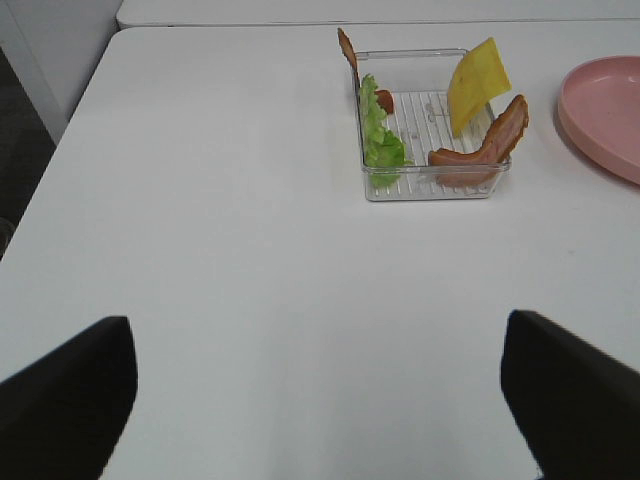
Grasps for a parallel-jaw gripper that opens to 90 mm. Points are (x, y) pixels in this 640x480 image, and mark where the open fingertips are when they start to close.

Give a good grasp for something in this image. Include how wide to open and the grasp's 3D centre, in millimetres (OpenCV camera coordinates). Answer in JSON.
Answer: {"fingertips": [[347, 179], [399, 133]], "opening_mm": 86, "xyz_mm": [55, -61, 480]}

